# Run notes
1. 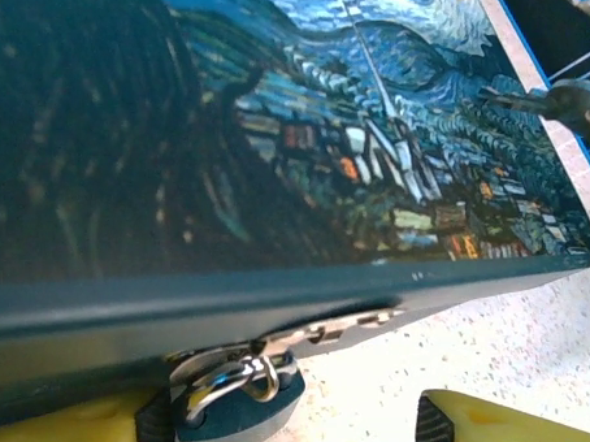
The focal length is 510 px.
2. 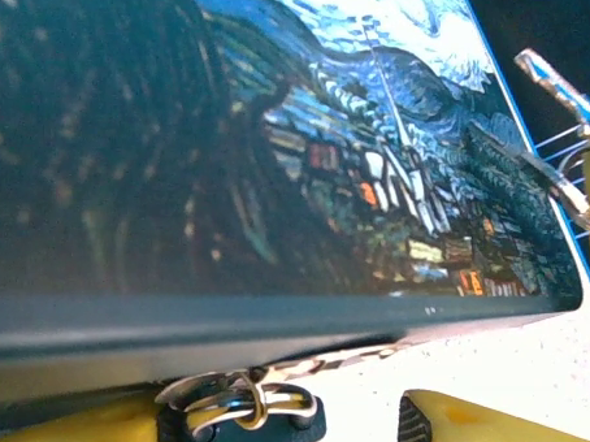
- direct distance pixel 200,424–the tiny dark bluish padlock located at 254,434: 1.1 centimeters.
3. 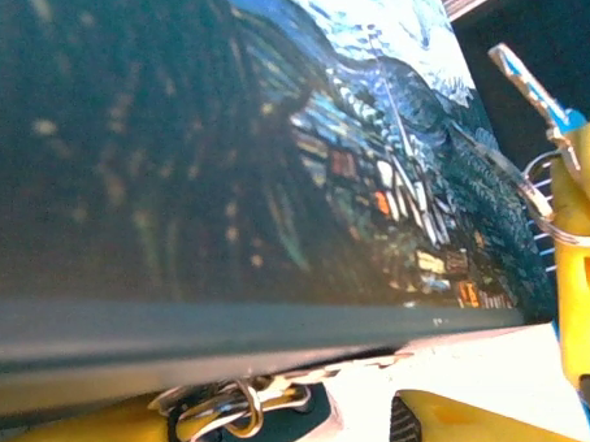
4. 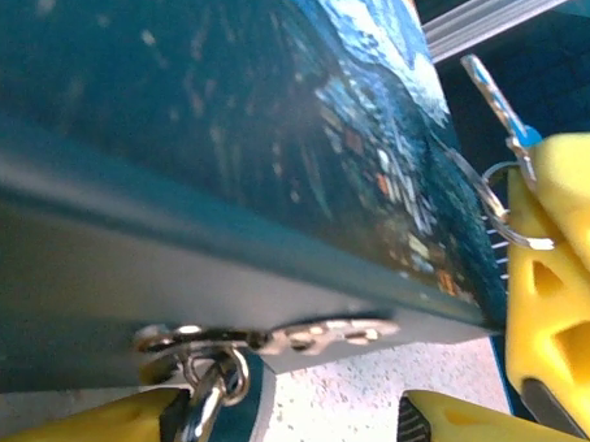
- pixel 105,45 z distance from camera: 3.8 centimeters.
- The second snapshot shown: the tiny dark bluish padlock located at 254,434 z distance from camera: 8.3 centimeters.
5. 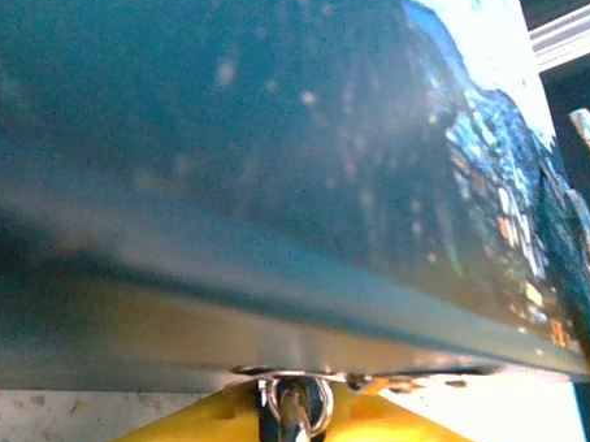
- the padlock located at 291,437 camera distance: 6.6 centimeters.
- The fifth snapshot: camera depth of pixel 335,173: 5.3 centimeters.
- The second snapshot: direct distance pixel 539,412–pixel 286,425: 22.4 centimeters.
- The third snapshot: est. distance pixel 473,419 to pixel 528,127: 58.8 centimeters.
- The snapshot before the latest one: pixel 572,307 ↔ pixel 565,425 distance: 2.6 centimeters.
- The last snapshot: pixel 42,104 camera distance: 3.2 centimeters.
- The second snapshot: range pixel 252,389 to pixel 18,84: 5.7 centimeters.
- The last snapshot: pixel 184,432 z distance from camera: 7.2 centimeters.
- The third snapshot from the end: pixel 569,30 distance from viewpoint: 58.4 centimeters.
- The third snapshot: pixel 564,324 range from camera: 8.6 centimeters.
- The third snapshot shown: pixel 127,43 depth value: 4.4 centimeters.
